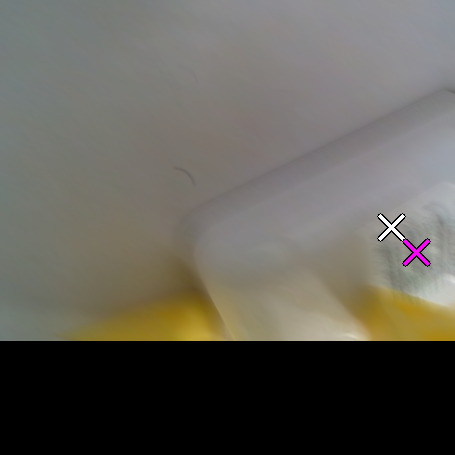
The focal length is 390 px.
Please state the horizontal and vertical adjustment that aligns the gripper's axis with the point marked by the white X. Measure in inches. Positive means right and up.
+1, +1
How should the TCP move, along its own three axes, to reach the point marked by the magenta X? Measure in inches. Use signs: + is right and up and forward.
+1, +1, +0
